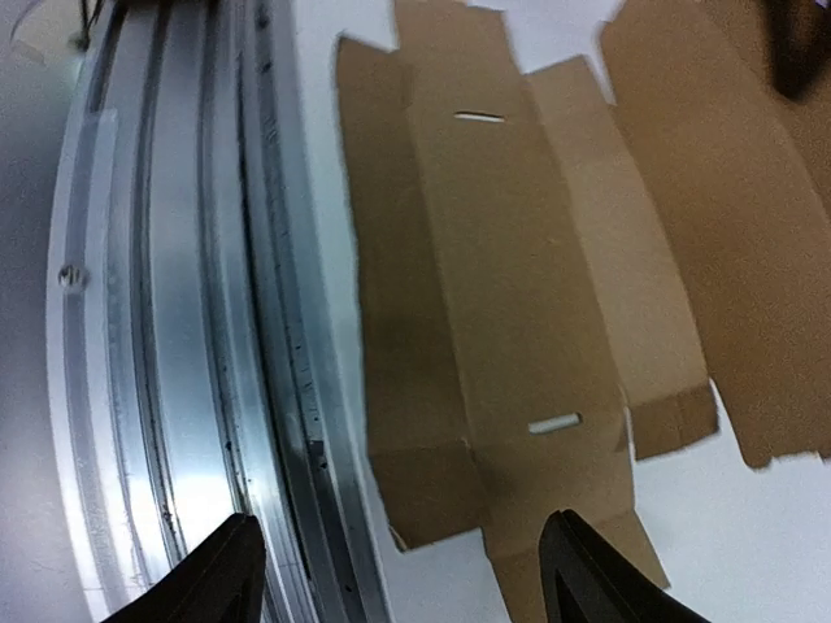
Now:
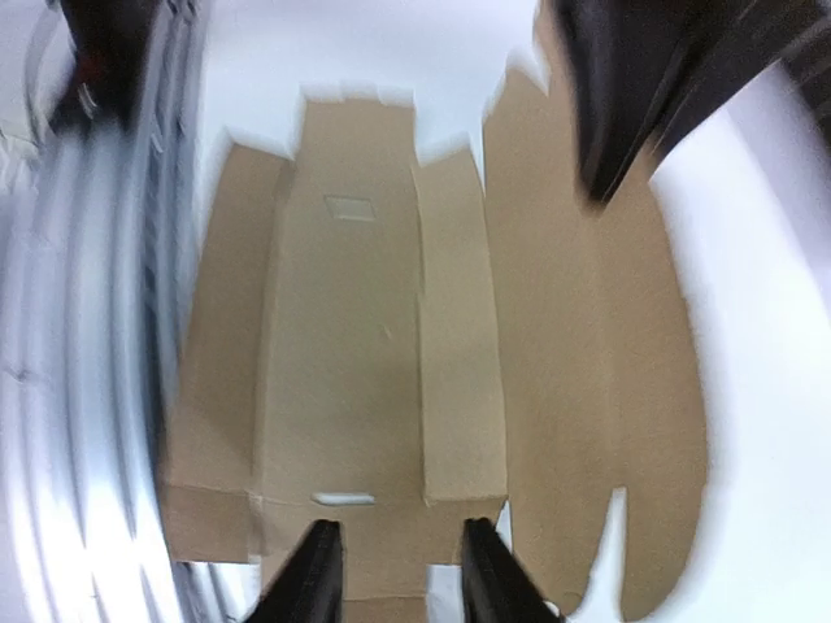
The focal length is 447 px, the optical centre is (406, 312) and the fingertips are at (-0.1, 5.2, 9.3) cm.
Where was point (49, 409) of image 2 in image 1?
[112, 321]
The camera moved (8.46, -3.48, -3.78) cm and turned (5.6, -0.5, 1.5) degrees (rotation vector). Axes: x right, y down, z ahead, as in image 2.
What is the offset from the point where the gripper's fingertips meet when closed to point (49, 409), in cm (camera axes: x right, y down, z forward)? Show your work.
Same point in image 1: (112, 321)
Lens distortion: too large to triangulate
Depth by eye ≈ 19.7 cm
Right of the camera ≈ -20.6 cm
Down from the camera ≈ 5.6 cm
From the fingertips = (right, down, depth) − fingertips = (-20.6, 5.6, 19.7) − (-0.1, 5.2, 9.3) = (-20.5, 0.4, 10.4) cm
If I closed now, would that point be between the fingertips? no
